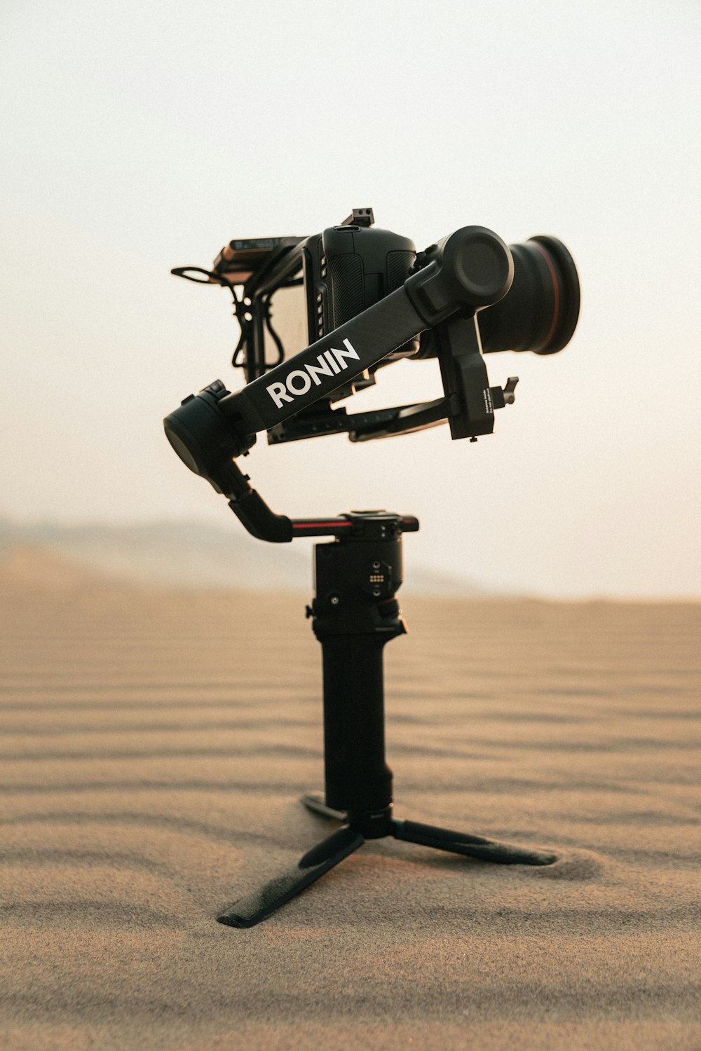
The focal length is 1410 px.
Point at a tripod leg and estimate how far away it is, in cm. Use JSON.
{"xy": [465, 844], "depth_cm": 92.5}
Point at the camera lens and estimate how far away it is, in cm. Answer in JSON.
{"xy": [535, 300], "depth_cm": 88.9}
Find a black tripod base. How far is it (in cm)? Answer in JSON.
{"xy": [352, 843], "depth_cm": 91.3}
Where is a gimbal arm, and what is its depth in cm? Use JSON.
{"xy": [331, 365], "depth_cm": 81.9}
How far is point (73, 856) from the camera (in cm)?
94.2
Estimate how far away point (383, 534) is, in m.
0.909
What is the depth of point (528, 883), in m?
0.893
